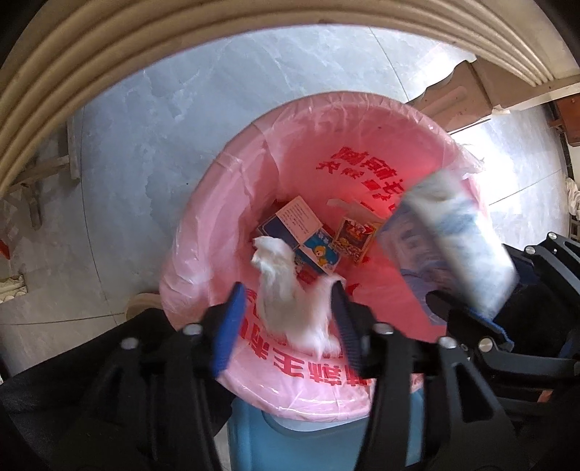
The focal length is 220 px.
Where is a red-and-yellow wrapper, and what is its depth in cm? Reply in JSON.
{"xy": [357, 235], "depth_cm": 32.6}
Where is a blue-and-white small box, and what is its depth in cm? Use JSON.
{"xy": [293, 232], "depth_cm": 33.1}
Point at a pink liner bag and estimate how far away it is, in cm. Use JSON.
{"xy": [224, 202], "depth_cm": 13.3}
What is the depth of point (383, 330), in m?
0.075
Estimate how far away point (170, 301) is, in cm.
11.4
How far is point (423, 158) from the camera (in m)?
0.161
